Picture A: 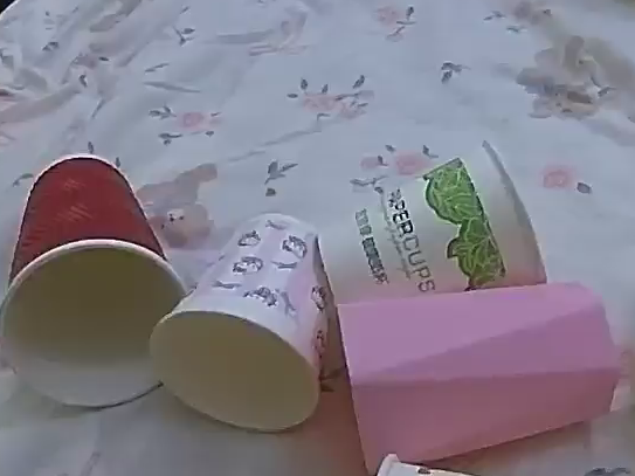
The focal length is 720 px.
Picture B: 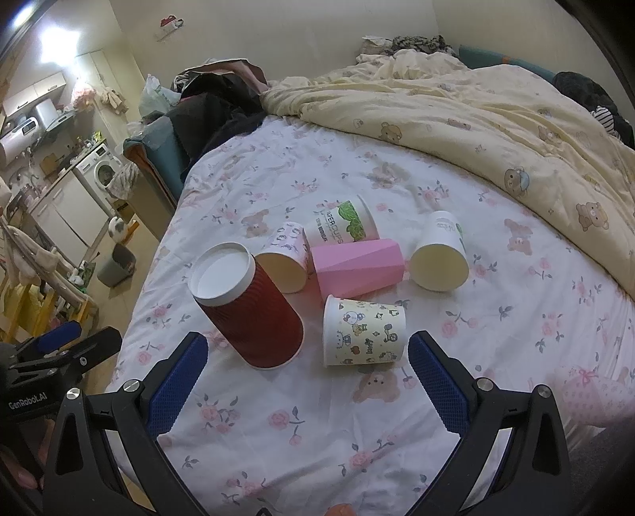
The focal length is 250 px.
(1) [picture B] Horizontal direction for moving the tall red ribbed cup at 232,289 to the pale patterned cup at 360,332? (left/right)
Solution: right
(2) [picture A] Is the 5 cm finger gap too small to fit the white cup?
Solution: yes
